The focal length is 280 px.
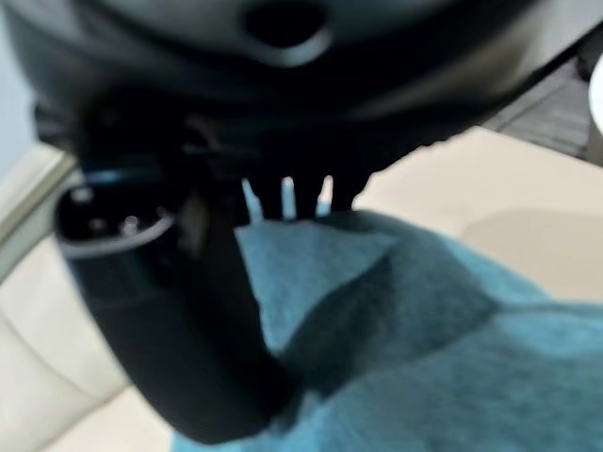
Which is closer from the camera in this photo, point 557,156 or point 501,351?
point 501,351

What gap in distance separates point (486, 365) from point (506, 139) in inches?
11.19

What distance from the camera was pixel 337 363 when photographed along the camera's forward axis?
9.5 centimetres

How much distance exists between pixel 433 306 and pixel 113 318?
0.097 m

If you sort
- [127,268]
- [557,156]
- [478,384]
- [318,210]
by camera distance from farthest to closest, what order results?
1. [557,156]
2. [318,210]
3. [478,384]
4. [127,268]

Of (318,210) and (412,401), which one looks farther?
(318,210)

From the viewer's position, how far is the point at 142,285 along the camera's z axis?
62mm

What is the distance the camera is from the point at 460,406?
0.083 metres

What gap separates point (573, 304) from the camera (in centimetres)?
9.3

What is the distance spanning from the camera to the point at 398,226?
12.1cm

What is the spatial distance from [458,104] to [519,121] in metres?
1.114

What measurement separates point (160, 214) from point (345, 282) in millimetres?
69

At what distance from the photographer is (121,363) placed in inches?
3.24

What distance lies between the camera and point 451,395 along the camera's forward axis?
8.5 centimetres

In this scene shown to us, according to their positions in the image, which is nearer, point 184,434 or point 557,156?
point 184,434

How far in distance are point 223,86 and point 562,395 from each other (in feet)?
0.381

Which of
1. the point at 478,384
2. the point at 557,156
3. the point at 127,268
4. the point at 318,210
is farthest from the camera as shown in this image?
the point at 557,156

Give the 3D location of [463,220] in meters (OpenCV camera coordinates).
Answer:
(0.154, -0.014, 0.270)

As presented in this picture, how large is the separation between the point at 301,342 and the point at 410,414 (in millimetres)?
39

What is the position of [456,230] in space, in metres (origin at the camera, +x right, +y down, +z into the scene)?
(0.147, -0.005, 0.269)

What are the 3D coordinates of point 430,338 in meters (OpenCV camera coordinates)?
(0.043, 0.034, 0.095)

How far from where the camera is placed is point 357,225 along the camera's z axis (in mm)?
119

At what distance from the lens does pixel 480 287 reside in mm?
103
